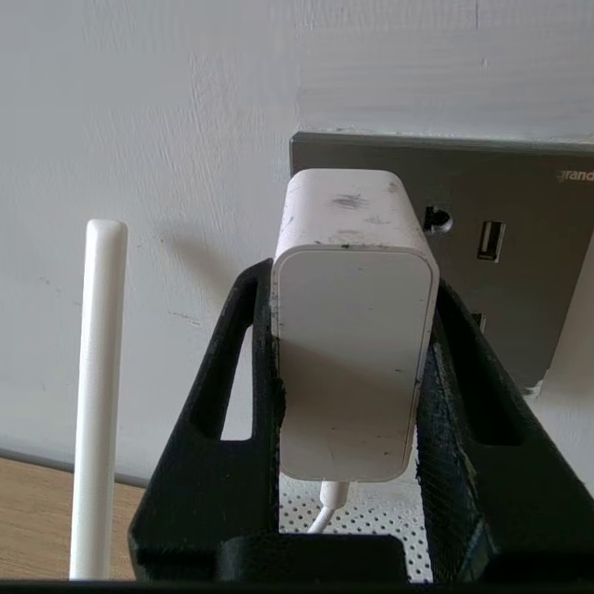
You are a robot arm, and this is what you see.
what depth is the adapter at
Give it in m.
0.10

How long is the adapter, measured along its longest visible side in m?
0.07

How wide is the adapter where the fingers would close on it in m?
0.03

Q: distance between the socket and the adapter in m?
0.07

